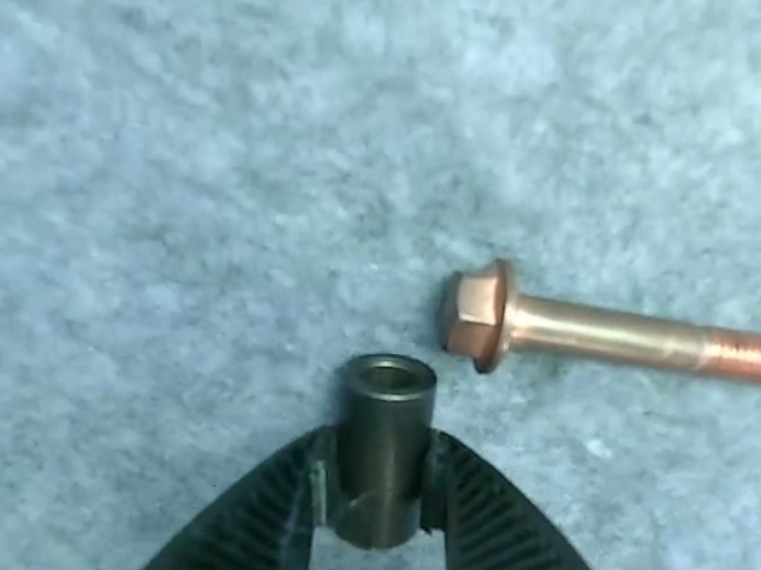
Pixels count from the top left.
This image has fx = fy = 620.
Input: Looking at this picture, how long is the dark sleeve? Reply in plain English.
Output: The longest visible dimension of the dark sleeve is 3.6 centimeters.
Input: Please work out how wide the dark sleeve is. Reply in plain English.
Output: Measured across, the dark sleeve comes to 1.6 centimeters.
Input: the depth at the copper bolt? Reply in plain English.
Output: The estimated depth of the copper bolt from the camera is 11.0 centimeters.
